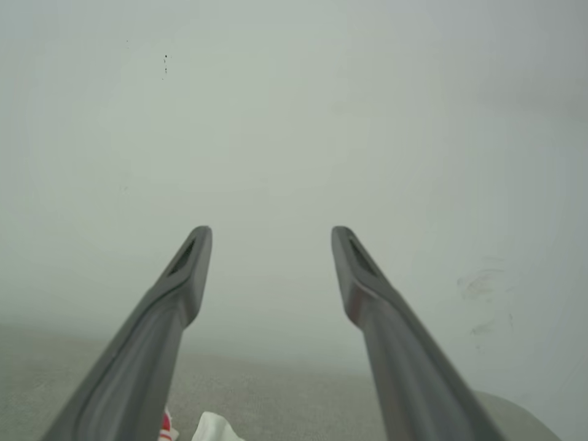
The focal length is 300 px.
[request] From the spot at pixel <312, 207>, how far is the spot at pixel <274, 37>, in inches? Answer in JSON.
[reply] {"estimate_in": 13.3}
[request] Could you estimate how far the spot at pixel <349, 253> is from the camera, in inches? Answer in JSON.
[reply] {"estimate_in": 3.7}
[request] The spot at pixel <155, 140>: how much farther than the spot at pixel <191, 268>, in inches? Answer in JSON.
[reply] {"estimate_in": 20.2}
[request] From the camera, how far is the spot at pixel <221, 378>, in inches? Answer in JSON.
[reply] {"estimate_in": 16.7}
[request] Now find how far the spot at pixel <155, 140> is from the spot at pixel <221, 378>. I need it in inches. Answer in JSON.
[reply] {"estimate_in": 18.6}
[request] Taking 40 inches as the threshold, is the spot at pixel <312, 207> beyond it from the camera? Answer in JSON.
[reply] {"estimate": false}
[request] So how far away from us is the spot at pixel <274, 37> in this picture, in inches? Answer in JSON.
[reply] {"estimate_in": 22.2}
